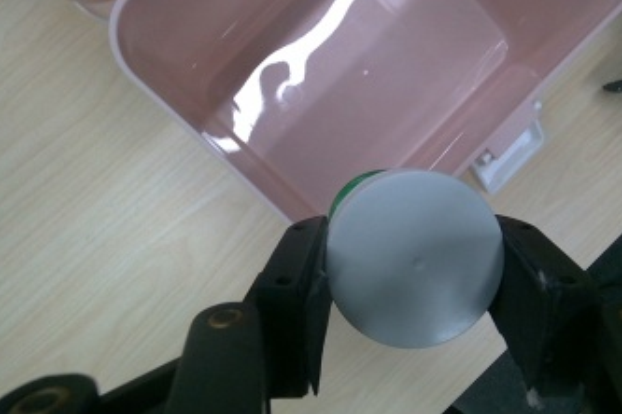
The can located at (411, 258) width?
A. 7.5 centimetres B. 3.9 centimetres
B. 3.9 centimetres
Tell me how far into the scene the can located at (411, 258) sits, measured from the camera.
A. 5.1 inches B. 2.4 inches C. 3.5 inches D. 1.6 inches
C. 3.5 inches
